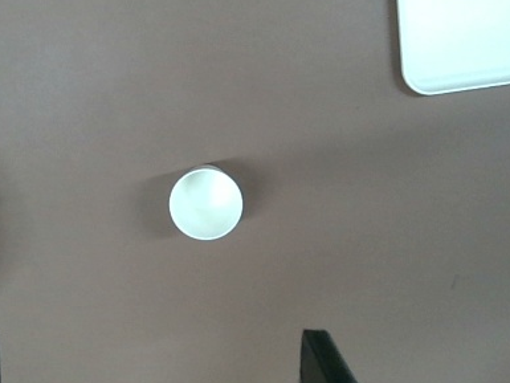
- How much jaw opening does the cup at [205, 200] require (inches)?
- 3.0 inches
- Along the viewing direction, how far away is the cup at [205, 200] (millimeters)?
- 545 millimeters
